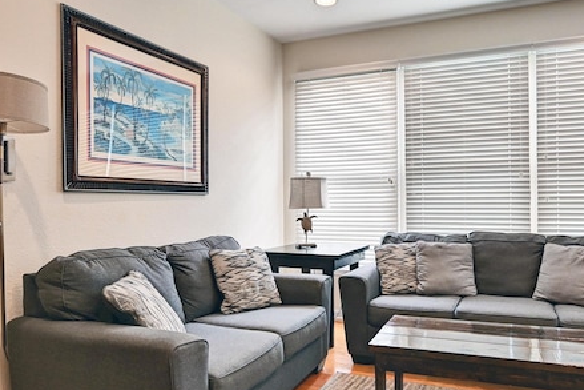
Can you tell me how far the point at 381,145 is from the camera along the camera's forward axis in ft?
13.2

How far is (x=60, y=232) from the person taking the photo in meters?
2.38

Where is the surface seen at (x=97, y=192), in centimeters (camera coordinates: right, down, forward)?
(-109, -1, 257)

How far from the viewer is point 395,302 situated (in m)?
2.82

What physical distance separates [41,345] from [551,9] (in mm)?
4079

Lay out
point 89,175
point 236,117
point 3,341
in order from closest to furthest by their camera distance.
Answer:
point 3,341 < point 89,175 < point 236,117

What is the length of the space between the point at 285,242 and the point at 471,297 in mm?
2059

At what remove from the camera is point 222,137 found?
3607 millimetres

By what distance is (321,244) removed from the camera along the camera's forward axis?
4.15 metres

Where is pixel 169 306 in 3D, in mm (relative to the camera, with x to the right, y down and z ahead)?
(-615, 571, 2261)

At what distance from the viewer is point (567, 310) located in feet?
8.09

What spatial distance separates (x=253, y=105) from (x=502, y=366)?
3.00 meters

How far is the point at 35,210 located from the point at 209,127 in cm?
147

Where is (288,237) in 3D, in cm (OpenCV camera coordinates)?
(-3, 44, 445)

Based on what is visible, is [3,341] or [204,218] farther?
[204,218]

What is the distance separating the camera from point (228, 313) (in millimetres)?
2676

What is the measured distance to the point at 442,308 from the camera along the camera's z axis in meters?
2.68

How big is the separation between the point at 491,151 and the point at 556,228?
0.83 metres

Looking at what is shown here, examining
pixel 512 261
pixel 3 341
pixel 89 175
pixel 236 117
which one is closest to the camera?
pixel 3 341

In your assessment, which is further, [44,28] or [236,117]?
[236,117]

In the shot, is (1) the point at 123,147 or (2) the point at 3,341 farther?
(1) the point at 123,147

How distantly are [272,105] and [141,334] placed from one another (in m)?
2.93

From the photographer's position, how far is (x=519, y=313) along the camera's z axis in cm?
248
